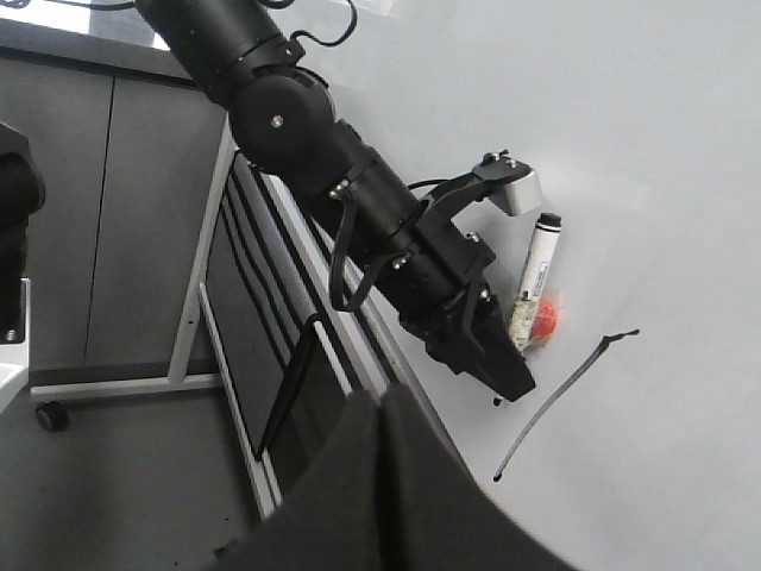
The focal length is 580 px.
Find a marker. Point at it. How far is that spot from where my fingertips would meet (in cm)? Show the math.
Where the fingertips would meet: at (388, 431), depth: about 11.7 cm
Marker: at (548, 228), depth: about 36.7 cm
Forward = object depth - fingertip depth = 36.7 - 11.7 = 25.0 cm
Right of the fingertips: about 10.2 cm
Down from the fingertips: about -5.9 cm
Straight-line distance = sqrt(forward^2 + right^2 + down^2) = sqrt(25.0^2 + 10.2^2 + (-5.9)^2) = 27.6 cm
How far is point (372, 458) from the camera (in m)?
0.085
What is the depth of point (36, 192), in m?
0.464
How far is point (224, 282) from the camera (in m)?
0.981
